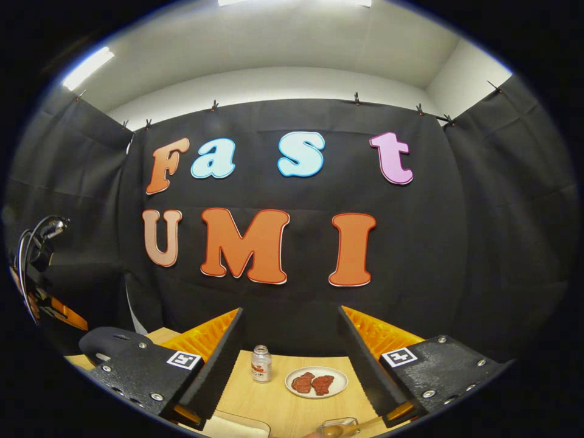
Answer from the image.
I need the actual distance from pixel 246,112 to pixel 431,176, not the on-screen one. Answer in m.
0.90

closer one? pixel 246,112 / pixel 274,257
pixel 274,257

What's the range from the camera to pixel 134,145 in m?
0.80

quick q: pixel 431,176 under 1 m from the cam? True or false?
True.

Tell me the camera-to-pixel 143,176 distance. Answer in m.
0.78

